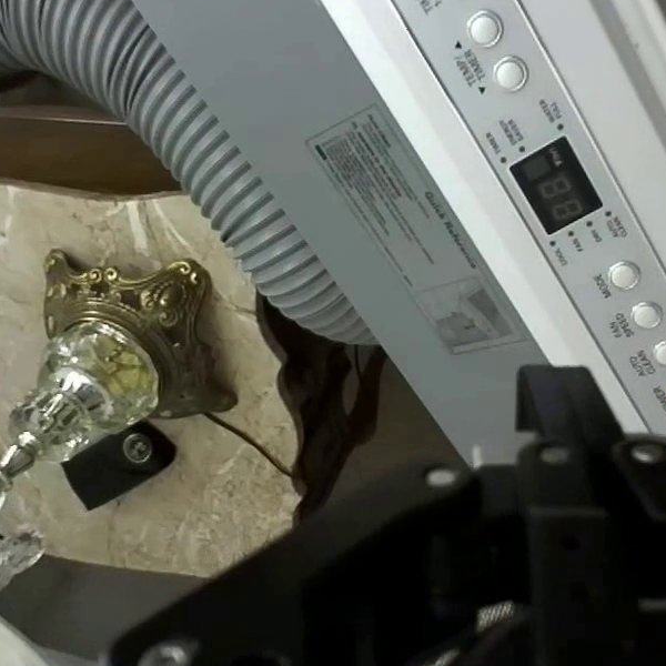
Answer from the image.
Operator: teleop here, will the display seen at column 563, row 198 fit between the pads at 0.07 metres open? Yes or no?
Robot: Yes
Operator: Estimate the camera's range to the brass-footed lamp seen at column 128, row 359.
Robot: 77.4 centimetres
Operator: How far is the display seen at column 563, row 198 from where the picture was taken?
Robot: 38.5 centimetres
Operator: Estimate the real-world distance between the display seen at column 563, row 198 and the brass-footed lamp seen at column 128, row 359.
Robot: 52.6 centimetres
